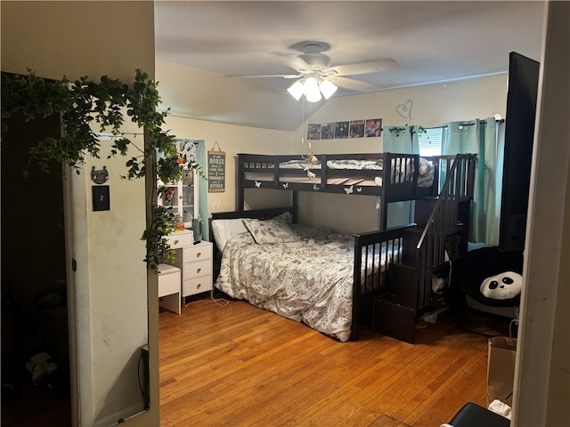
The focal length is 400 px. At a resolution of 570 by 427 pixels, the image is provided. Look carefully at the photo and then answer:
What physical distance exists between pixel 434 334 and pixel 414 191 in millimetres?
1343

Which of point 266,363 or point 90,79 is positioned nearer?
point 90,79

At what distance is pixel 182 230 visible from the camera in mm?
4168

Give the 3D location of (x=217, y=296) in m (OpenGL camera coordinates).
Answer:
(-0.75, -0.93, -4.54)

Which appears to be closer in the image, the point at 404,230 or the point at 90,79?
the point at 90,79

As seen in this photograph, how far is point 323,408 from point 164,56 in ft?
9.77

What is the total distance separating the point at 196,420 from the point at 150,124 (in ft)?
5.63

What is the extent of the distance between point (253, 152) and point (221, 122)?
638mm

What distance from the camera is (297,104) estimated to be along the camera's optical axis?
5.20 meters

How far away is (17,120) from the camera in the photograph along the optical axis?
125cm

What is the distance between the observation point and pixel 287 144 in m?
5.77

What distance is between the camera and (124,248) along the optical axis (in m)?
1.57

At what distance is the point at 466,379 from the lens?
9.27 ft

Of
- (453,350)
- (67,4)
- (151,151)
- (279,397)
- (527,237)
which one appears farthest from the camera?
(453,350)

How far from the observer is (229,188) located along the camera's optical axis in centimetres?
503

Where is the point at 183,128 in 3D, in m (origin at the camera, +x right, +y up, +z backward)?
(-1.12, 0.94, -4.46)

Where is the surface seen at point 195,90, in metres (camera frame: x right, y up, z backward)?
(-0.91, 1.26, -4.12)

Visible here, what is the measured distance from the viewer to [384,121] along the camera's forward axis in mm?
4797

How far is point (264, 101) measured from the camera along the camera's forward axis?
15.9 feet

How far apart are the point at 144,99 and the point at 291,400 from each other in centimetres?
199

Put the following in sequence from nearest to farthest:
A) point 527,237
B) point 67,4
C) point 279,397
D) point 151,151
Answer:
point 527,237, point 67,4, point 151,151, point 279,397

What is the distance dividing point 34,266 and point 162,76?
9.28 ft
